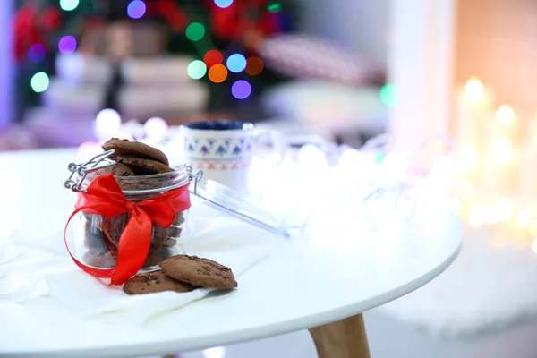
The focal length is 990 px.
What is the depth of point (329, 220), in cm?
100.2
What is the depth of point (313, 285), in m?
0.825
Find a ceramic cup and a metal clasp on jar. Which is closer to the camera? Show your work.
Ceramic cup: pixel (224, 150), depth ≈ 101.5 cm
Metal clasp on jar: pixel (87, 169), depth ≈ 84.2 cm
Depths: 84.2 < 101.5
Closer to the camera: metal clasp on jar
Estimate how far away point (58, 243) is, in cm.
91.8
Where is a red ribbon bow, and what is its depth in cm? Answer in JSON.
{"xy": [136, 225], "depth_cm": 81.7}
